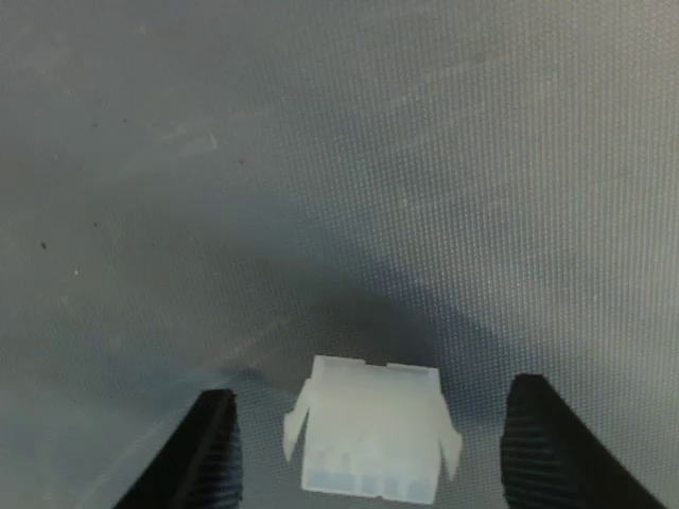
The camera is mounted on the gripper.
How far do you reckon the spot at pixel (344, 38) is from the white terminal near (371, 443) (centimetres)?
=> 6.5
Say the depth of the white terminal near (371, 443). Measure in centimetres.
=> 10.7
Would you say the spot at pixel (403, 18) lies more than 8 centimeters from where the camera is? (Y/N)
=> Y
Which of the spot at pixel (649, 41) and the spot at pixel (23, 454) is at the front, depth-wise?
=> spot at pixel (649, 41)
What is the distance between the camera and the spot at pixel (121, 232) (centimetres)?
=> 11.8
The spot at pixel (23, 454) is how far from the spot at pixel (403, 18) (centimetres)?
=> 12.2
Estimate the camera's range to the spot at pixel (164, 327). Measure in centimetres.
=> 12.6
